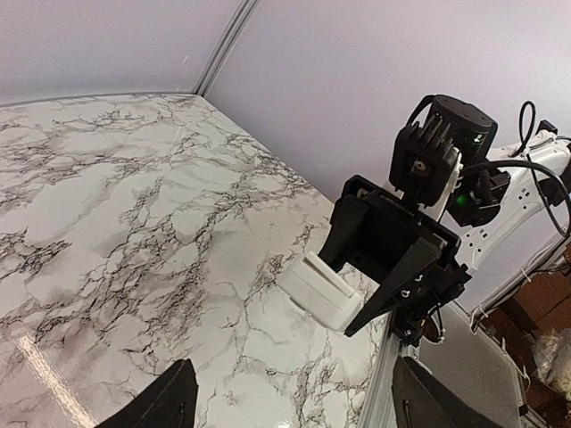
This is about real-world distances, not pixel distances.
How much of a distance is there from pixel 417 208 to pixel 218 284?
9.83 inches

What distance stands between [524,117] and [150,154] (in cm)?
77.4

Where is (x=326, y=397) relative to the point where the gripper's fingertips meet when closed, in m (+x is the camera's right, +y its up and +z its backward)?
(0.041, -0.157, -0.221)

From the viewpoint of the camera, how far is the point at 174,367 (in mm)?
84

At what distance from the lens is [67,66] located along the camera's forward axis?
409mm

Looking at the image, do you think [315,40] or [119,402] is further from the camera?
[315,40]

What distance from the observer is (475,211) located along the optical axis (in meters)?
0.270

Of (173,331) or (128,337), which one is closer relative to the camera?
(128,337)

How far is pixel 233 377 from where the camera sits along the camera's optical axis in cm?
27.5

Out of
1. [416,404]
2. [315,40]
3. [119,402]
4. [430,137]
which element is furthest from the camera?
[315,40]

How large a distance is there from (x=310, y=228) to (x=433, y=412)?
1.708ft

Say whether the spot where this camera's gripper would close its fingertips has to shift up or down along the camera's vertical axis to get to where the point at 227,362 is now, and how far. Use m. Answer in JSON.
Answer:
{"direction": "down", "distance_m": 0.094}

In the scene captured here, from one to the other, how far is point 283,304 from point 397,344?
0.733 ft

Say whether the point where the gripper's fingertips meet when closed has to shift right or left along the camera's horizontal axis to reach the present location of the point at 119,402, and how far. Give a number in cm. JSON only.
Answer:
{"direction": "left", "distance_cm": 14.6}

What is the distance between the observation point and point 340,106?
2.278 ft

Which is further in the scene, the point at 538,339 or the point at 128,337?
the point at 538,339

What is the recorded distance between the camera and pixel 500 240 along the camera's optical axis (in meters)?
0.417

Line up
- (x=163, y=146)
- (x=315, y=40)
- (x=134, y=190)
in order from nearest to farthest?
(x=134, y=190) < (x=163, y=146) < (x=315, y=40)

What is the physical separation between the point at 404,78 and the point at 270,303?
57.5cm

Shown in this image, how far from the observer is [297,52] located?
691 millimetres

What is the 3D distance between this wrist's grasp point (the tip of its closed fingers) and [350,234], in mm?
122

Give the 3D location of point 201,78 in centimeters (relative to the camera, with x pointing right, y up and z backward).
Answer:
(-26.1, 41.3, -78.2)

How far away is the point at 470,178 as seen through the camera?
262 mm

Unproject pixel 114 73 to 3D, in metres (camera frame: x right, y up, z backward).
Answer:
(-0.382, 0.318, -0.523)

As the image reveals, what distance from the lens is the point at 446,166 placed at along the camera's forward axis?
14.6 cm

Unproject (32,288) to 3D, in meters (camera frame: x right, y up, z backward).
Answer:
(-0.247, -0.065, -0.209)

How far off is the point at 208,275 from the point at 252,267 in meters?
0.073
